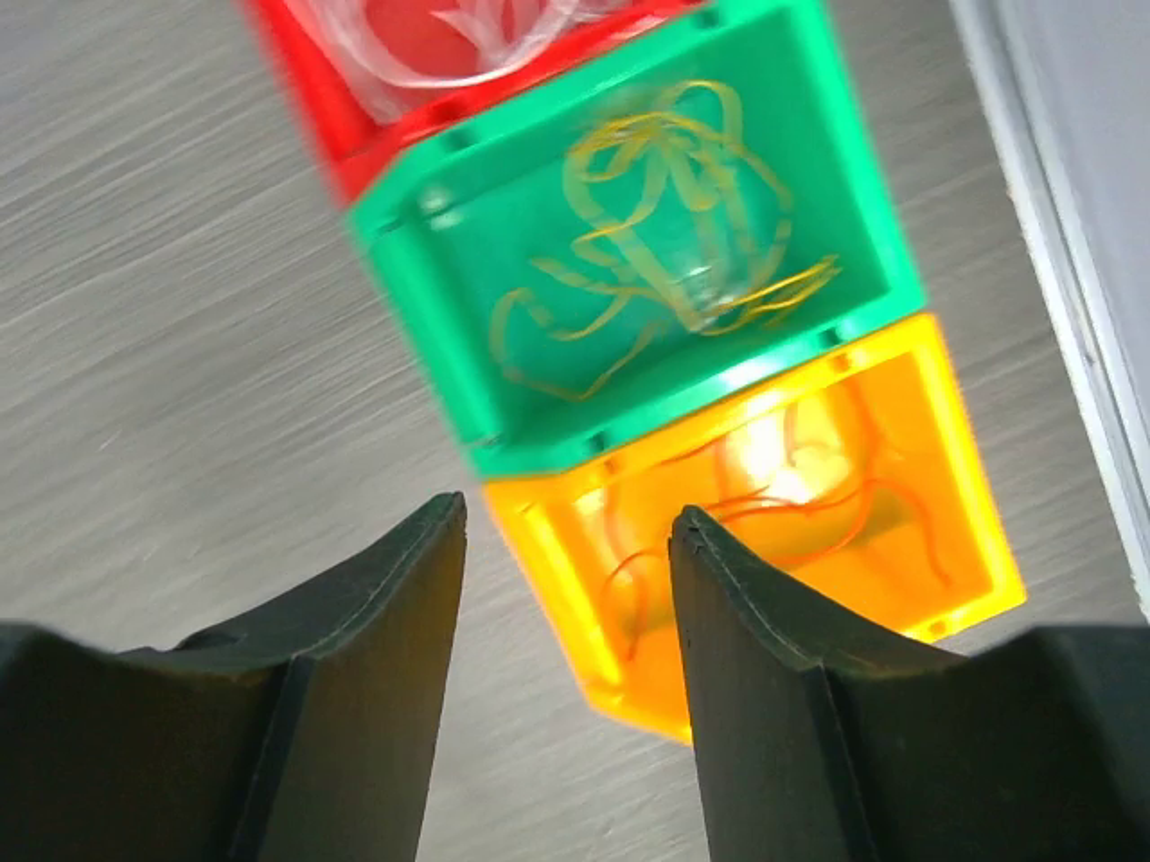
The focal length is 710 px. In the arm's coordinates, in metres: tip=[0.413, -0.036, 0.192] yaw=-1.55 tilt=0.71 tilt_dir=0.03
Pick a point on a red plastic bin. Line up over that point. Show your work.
Red plastic bin: at (356, 148)
Going straight down, the gripper lands at: (573, 433)
Offset right in the picture ≈ -0.082 m
Offset up in the picture ≈ 0.104 m
Picture right, in the arm's axes = (cos(yaw), sin(yaw)) = (cos(-1.55), sin(-1.55)) = (0.021, -1.000)
Picture up, in the arm's axes = (-sin(yaw), cos(yaw)) = (1.000, 0.021)
Move = offset right × picture right + offset up × picture up = -0.082 × (0.021, -1.000) + 0.104 × (1.000, 0.021) = (0.102, 0.084) m
Target = tip + move = (0.413, -0.036) + (0.102, 0.084) = (0.515, 0.048) m
Length of the move = √(0.102² + 0.084²) = 0.132 m
Lined up before moving (within 0.02 m)? 0.132 ≥ 0.02, so no
